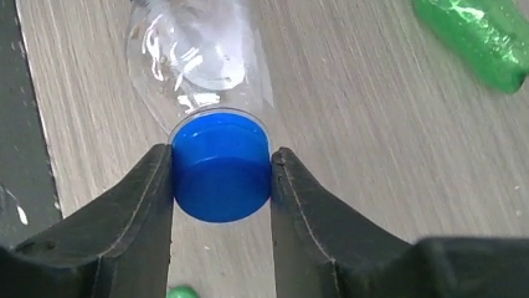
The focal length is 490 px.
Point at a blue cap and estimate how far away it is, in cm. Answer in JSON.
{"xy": [220, 162], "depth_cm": 13.4}
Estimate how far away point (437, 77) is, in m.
0.43
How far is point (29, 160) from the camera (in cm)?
40.8
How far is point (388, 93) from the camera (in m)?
0.43
